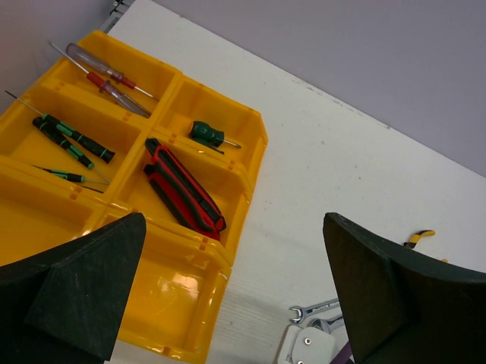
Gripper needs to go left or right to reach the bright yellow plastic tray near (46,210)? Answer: Left
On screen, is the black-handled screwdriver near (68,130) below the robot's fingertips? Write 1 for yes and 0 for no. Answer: 0
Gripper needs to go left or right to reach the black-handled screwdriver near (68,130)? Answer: Left
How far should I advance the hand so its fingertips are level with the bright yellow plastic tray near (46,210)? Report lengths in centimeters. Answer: About 11.4cm
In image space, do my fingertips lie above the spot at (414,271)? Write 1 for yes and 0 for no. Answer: 1
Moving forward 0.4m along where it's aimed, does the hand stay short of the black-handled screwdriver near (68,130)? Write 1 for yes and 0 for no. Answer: 0
